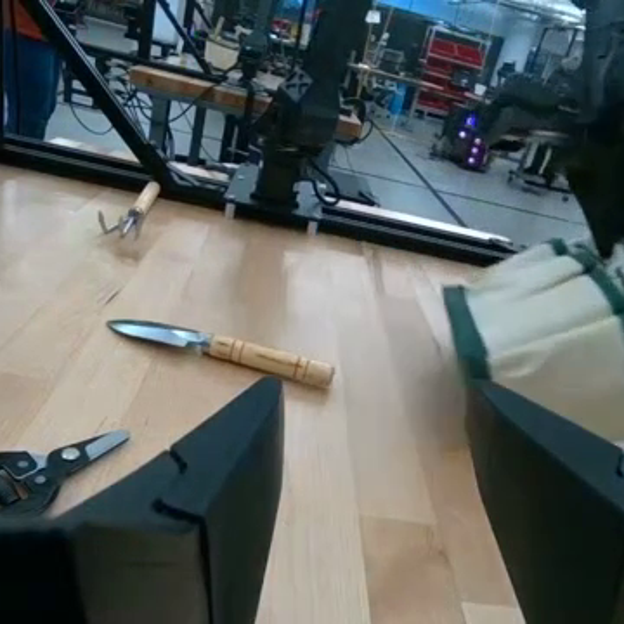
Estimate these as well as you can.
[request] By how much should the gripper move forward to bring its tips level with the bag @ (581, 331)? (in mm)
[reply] roughly 219 mm
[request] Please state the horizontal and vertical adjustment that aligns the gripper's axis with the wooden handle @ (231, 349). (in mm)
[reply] left 82 mm / down 112 mm
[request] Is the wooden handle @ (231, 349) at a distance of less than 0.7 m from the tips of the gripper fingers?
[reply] yes
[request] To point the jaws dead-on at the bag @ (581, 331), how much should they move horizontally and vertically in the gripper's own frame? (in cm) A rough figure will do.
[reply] right 14 cm / down 7 cm
